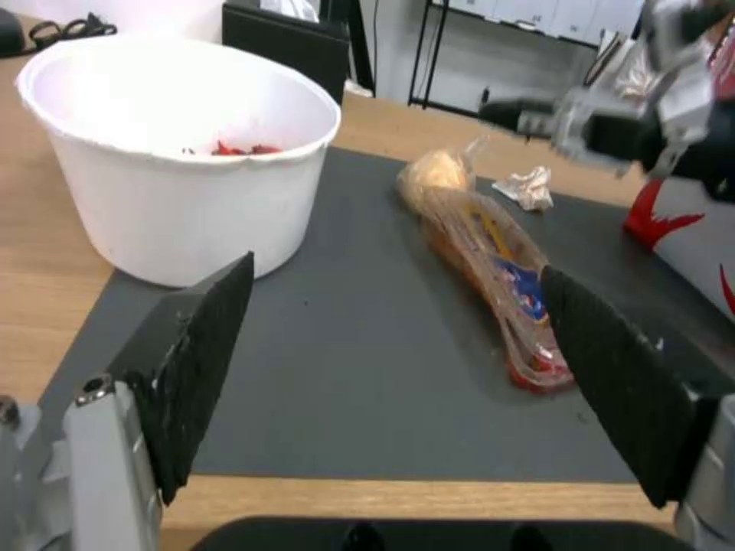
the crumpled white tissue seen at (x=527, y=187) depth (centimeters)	52.7
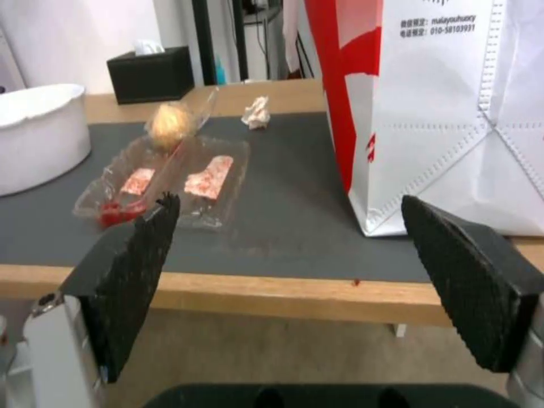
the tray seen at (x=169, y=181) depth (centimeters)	42.6
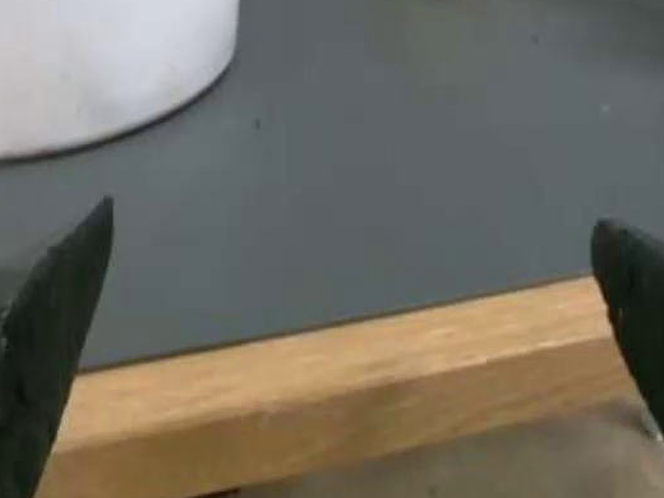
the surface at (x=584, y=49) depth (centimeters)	34.2
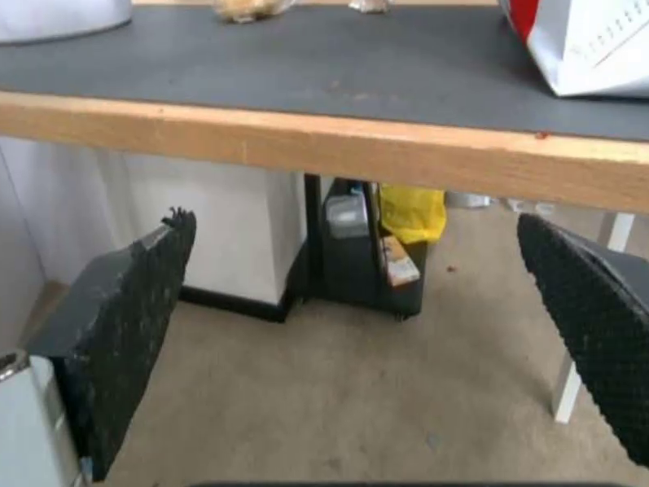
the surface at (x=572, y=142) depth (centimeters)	21.1
